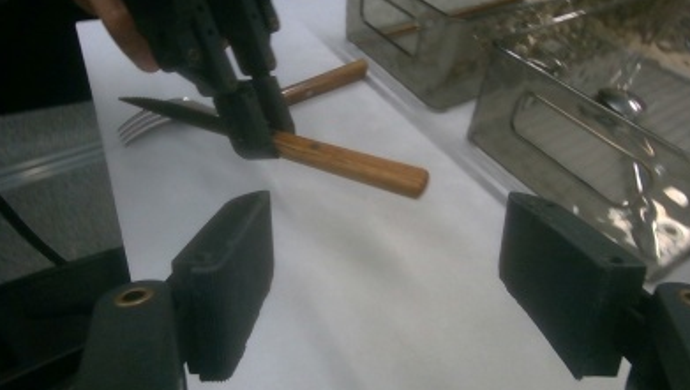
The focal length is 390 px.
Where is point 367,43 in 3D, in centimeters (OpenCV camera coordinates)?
(2.1, -14.2, 35.5)

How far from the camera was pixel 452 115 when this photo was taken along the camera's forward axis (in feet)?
1.01

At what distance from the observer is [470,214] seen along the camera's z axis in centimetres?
24.1

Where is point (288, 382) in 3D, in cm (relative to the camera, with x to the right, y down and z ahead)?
(-2.5, 8.4, 17.3)

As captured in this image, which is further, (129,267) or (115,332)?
(129,267)

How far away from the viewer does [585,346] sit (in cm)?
7.1

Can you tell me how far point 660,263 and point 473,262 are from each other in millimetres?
95

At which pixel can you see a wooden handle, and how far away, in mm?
[323,80], 315 mm

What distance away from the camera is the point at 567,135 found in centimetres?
21.4

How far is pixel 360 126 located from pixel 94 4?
0.18 m

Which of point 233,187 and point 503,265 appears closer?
point 503,265

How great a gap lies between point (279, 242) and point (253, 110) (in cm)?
7.6

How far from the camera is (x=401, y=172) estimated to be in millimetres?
184

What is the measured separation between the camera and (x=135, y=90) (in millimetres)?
316

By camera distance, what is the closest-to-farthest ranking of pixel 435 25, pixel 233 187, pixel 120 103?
pixel 233 187, pixel 435 25, pixel 120 103

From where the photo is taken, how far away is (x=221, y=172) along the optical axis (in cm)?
25.8

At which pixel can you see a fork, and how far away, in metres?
[142,126], 0.287 metres

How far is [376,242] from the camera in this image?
225 millimetres

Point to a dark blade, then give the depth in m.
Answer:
[168,108], 0.244 m

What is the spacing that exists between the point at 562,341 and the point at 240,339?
6.5cm
